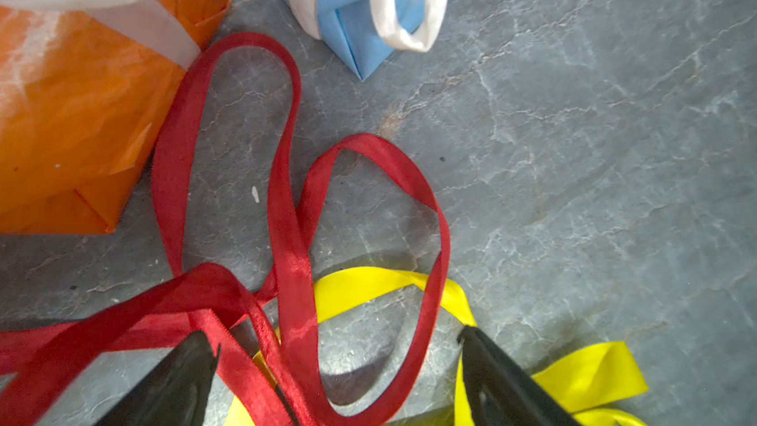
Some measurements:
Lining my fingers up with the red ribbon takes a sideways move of 7.0 centimetres to the left.
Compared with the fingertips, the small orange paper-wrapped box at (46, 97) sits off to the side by 9.3 centimetres to the left.
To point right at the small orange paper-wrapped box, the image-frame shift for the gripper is up.
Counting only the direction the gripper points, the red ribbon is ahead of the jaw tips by 4.8 centimetres.
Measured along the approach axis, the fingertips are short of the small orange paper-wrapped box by 3.2 centimetres.
